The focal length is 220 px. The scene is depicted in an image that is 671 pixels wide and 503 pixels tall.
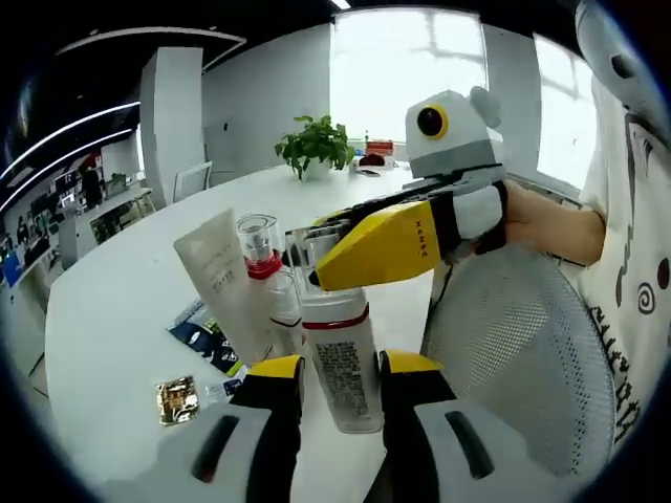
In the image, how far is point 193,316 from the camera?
285 mm

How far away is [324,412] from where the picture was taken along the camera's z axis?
0.606 ft

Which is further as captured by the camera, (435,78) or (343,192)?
(435,78)

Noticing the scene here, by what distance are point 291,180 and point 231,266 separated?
1010mm

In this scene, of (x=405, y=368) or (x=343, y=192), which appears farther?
(x=343, y=192)

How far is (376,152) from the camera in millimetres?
1548

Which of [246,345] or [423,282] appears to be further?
[423,282]

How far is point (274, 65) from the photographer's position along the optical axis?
2.040 m

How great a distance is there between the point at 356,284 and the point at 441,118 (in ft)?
0.438

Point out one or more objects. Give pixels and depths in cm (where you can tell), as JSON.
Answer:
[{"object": "red-collared pump bottle", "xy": [262, 262], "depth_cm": 19.4}, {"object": "white tube", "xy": [223, 278], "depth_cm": 15.2}, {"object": "white table", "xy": [126, 283]}, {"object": "red band", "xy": [338, 323]}, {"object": "white desk", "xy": [136, 304]}]

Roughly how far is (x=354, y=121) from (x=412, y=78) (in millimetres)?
850

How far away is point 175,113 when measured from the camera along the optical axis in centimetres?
174.8

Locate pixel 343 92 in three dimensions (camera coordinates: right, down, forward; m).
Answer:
(0.030, -1.808, 2.067)

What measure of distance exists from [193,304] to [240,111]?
3.225m

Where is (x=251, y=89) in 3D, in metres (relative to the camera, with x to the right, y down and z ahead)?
(-1.240, -2.231, 2.278)

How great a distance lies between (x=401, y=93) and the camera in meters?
1.877

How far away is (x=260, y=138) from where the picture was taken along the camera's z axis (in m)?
2.612

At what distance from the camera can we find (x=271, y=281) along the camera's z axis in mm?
191
